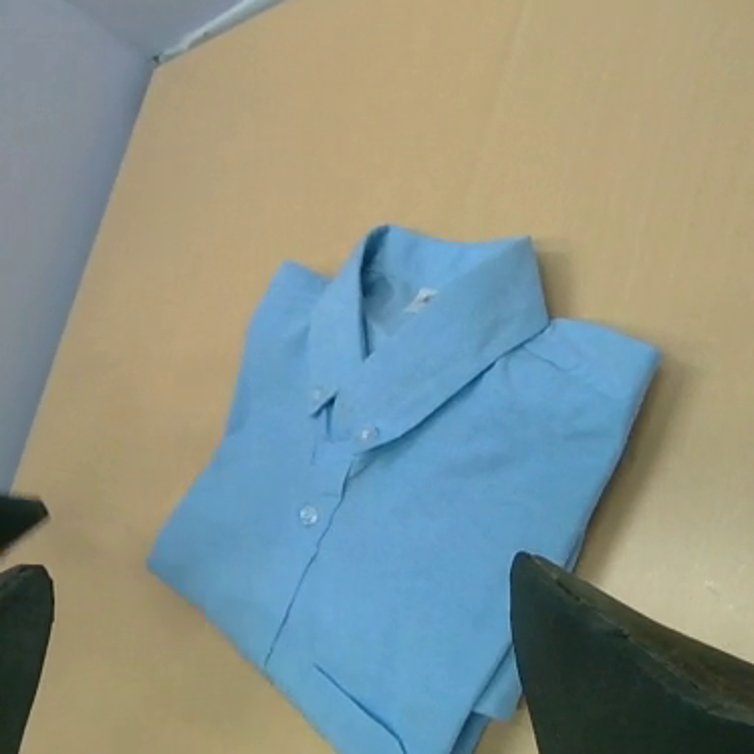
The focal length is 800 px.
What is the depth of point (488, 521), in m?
0.354
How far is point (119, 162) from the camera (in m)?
0.896
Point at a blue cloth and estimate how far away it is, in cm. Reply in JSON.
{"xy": [426, 432], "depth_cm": 39.1}
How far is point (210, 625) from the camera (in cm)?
51.3
